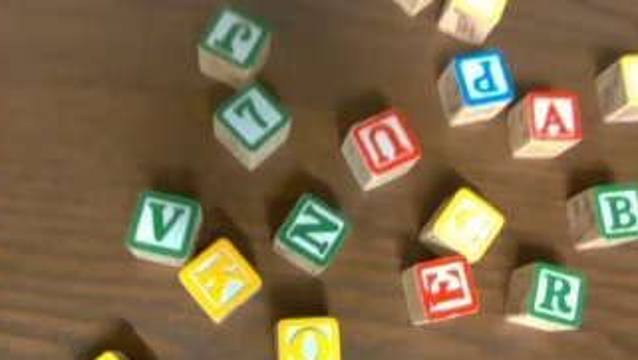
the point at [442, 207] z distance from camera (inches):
14
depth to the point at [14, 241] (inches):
13
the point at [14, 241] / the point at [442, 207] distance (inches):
9
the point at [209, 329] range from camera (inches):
13
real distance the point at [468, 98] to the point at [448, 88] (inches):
1
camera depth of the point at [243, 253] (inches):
14
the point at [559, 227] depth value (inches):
15
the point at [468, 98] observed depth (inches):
14
